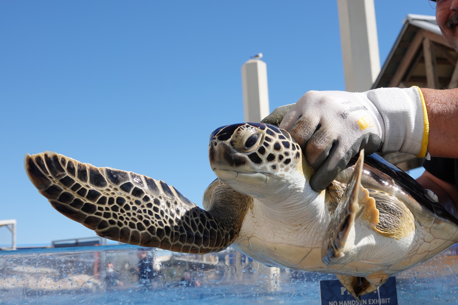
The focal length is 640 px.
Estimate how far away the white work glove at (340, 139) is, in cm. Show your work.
Opposite edges: (279, 125), (428, 125)
Real span ≈ 16.4 cm
Span in pixels = 428 - 279 = 149 px
Depth = focal length · real span / span in pixels = 640 · 16.4 / 149 = 70.4 cm
